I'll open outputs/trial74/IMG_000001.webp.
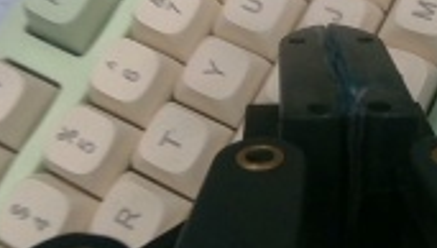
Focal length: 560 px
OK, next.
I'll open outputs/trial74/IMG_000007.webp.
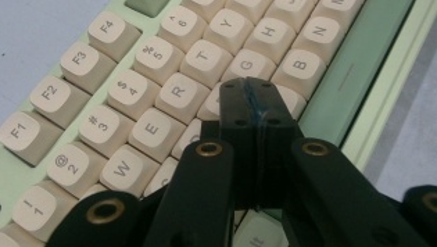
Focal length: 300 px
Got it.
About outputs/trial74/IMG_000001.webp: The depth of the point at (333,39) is 104 mm.
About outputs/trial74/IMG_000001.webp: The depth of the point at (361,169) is 83 mm.
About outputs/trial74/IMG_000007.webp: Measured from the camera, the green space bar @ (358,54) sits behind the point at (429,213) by 60 mm.
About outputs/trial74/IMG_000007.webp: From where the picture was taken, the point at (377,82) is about 119 mm away.
